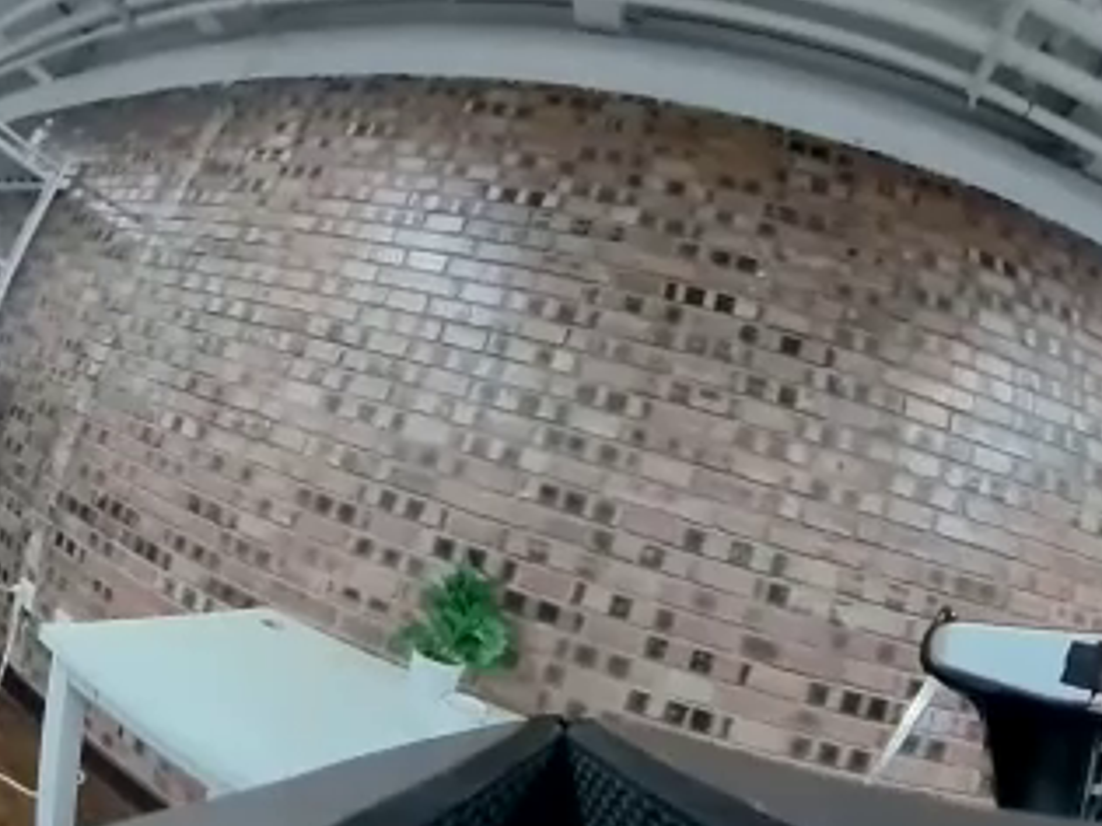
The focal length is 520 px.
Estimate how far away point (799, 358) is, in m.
1.120
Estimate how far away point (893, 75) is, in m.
1.219
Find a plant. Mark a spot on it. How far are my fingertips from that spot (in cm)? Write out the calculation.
Where the fingertips would meet: pixel (589, 715), depth ~ 11.0 cm
Plant: pixel (463, 628), depth ~ 96.8 cm
Forward = object depth - fingertip depth = 96.8 - 11.0 = 85.8 cm
Right of the fingertips ~ -17.8 cm
Down from the fingertips ~ 24.2 cm
Straight-line distance = sqrt(forward**2 + right**2 + down**2) = sqrt(85.8**2 + (-17.8)**2 + 24.2**2) = 90.9 cm
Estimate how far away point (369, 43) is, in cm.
147.5
